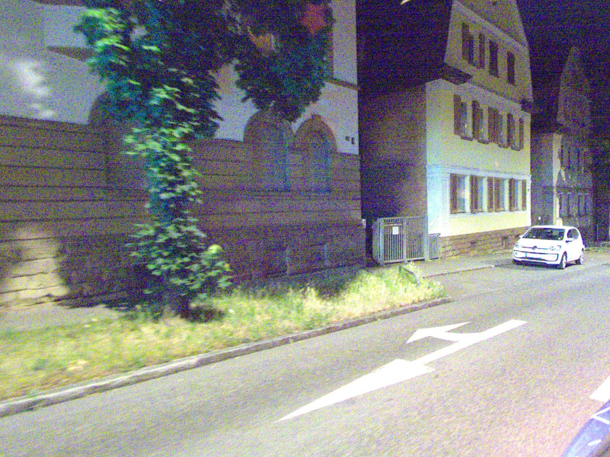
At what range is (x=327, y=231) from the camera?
10.7 metres

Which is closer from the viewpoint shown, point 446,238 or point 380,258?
point 380,258

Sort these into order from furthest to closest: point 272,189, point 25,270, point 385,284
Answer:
point 272,189 → point 385,284 → point 25,270

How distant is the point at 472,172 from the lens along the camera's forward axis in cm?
1642

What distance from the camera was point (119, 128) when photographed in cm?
722

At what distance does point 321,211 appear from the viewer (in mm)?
10576

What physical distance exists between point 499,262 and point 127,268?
12.4 m

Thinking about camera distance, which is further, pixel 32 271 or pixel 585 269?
pixel 585 269

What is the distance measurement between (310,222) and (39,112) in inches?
249

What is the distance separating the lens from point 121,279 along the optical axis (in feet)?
23.3

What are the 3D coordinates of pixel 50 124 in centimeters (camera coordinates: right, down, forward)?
(-426, -168, 633)

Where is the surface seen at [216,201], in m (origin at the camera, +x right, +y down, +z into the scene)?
(-1.95, -0.58, 8.46)

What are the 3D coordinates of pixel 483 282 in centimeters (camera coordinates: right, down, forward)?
(455, 133, 1000)

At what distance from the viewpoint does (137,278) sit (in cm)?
731

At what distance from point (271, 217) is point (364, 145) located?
9.49 meters

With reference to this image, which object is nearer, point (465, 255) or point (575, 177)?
point (465, 255)

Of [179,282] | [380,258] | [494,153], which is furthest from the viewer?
[494,153]

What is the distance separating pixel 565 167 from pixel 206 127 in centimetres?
2658

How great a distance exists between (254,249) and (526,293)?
6121mm

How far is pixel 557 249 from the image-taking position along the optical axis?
1360 cm

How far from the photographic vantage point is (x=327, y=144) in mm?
10902

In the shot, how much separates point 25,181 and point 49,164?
0.45 m

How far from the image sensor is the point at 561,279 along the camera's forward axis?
35.0 feet
